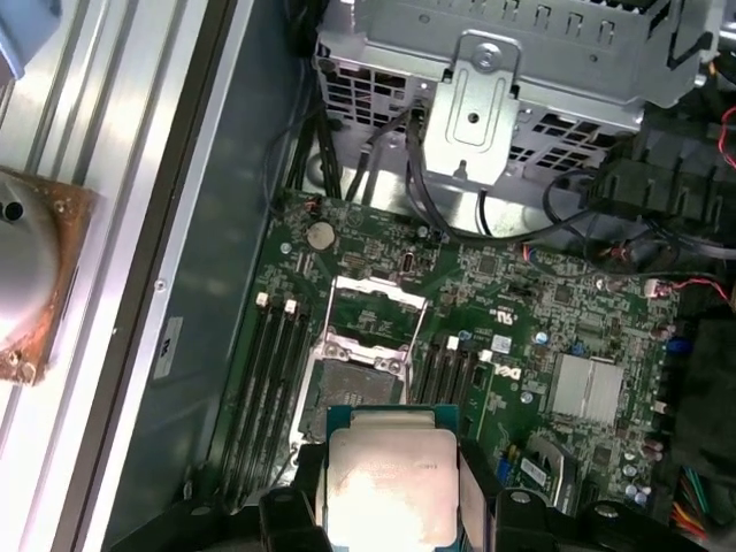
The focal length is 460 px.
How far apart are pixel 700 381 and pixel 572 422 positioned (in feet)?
0.275

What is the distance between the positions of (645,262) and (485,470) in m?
0.272

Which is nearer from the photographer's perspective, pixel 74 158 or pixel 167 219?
pixel 167 219

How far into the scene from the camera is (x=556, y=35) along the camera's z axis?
259 mm

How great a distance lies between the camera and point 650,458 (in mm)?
317

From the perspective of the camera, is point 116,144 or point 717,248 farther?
point 116,144

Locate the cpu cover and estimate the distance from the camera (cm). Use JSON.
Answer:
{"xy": [376, 312], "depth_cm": 33.0}

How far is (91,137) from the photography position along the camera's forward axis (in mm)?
363

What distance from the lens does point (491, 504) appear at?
111mm

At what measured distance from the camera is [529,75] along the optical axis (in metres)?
0.259

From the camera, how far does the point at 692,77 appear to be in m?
0.200

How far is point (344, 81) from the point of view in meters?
0.289

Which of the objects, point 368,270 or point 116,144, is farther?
point 116,144

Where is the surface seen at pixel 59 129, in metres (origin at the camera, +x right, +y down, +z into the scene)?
(-0.247, -0.122, 0.364)

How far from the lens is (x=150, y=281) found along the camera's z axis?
182mm

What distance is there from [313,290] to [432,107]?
0.150 meters

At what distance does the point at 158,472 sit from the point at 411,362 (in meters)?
0.172

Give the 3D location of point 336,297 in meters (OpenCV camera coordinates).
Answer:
(-0.021, 0.012, 0.331)
